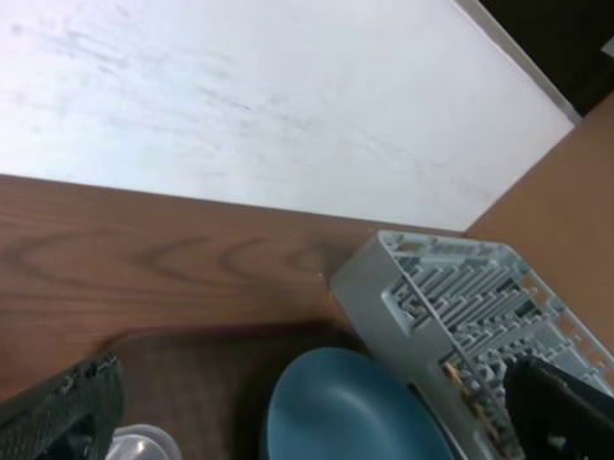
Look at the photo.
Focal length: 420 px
Find the distance between point [113, 387] and the camera.
Options: 2 in | 4 in
4 in
Find the distance between point [232, 421] and the camera.
Options: 23 in | 14 in | 37 in
14 in
Find the distance between point [193, 323] and the camera.
Options: 16 in | 7 in | 3 in
16 in
Find the distance between point [390, 306] and the camera.
Options: 20 in | 9 in
20 in
